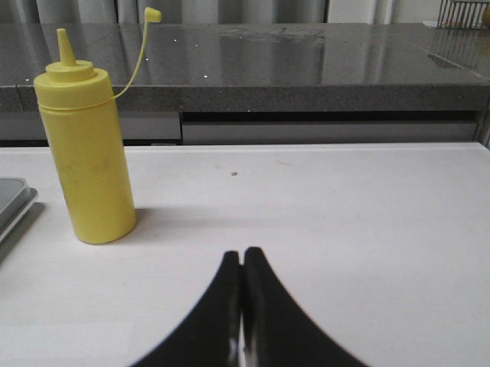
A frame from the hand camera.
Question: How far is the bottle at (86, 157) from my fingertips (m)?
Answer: 0.26

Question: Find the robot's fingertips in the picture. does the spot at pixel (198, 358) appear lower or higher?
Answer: lower

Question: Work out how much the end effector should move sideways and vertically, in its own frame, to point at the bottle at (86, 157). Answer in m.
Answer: left by 0.14 / down by 0.03

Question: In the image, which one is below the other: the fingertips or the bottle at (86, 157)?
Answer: the fingertips

